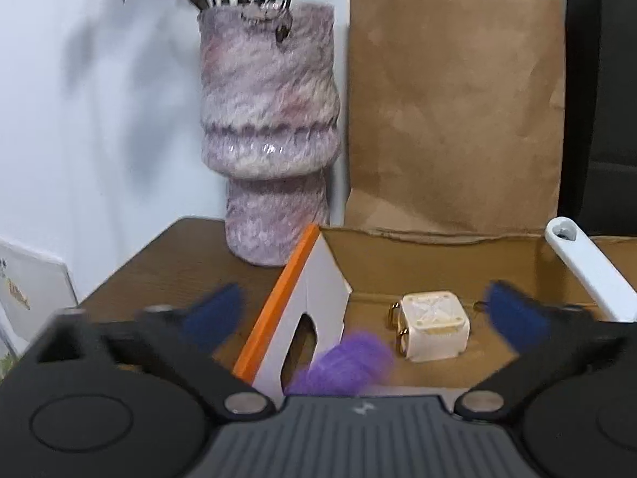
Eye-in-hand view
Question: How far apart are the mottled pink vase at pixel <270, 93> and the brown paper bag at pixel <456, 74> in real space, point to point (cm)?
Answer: 16 cm.

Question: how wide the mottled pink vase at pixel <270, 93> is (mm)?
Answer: 122 mm.

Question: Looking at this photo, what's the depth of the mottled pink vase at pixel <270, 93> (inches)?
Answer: 12 in.

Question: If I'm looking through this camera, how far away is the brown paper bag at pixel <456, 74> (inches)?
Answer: 14 in.

